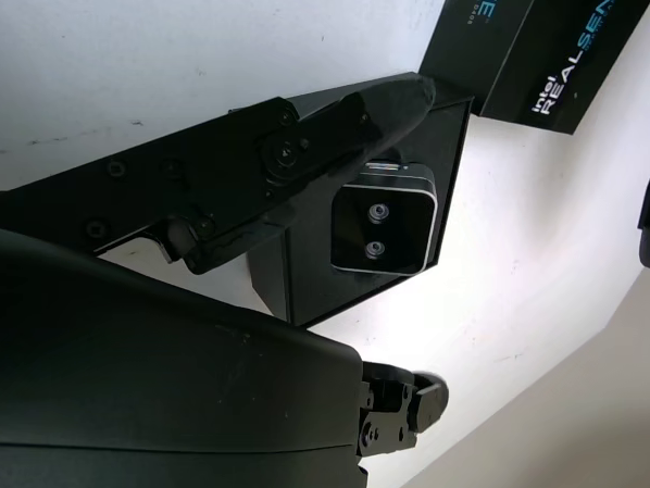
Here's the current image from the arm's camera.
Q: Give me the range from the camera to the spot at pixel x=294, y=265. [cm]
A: approximately 15.9 cm
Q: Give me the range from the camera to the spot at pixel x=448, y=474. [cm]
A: approximately 84.9 cm
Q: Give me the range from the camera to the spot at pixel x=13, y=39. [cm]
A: approximately 10.9 cm
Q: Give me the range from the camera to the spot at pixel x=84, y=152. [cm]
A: approximately 13.3 cm
